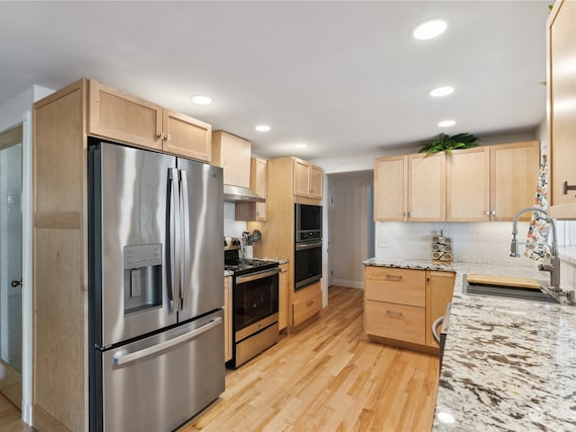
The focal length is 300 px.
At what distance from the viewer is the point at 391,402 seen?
2298 millimetres

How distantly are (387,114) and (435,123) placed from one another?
2.06 feet

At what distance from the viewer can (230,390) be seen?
2.42 m

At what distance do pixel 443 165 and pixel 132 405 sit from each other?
11.6ft

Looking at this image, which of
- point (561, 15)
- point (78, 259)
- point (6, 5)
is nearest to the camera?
point (561, 15)

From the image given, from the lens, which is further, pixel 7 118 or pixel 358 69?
pixel 7 118

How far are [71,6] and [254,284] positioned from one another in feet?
7.91

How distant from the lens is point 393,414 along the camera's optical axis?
215 cm

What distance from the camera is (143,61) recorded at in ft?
5.68

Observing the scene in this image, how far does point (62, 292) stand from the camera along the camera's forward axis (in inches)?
68.7

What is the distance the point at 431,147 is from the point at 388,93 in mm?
1554

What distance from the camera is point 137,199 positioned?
5.59ft

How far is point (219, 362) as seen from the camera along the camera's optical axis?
7.40 feet

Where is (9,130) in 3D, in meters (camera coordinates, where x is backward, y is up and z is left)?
(-2.20, 0.65, 2.11)

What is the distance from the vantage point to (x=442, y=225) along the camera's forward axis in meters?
3.71

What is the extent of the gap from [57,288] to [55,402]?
2.29ft

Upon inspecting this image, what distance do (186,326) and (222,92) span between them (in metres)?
1.68

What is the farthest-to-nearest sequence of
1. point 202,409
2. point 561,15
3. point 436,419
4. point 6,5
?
point 202,409 → point 6,5 → point 561,15 → point 436,419

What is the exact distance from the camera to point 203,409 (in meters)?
2.13

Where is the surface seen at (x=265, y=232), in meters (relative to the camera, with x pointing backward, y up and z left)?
(-3.86, -0.21, 0.29)

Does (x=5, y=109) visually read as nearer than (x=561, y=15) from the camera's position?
No

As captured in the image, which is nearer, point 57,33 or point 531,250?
point 57,33

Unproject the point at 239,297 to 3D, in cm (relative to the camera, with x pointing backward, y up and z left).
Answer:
(-278, -77, 46)
